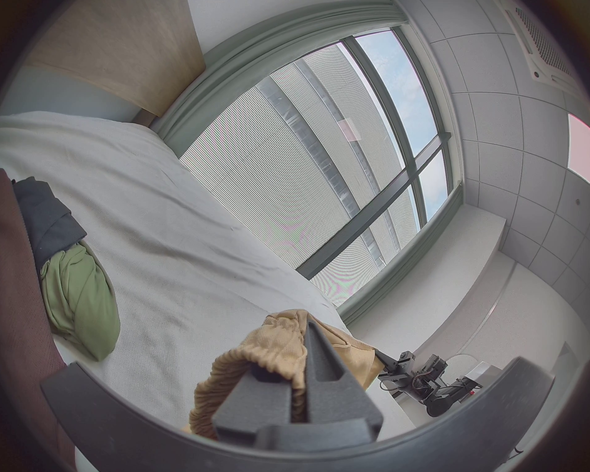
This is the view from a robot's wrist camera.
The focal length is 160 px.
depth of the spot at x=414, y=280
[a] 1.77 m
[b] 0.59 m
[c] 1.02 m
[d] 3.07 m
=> a
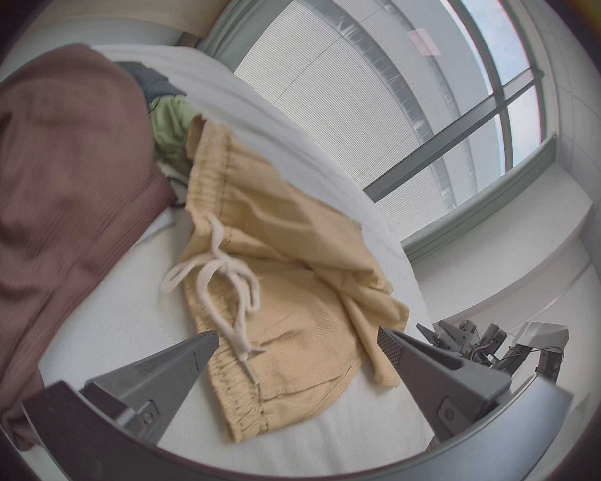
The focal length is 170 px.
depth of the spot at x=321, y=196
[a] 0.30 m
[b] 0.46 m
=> b
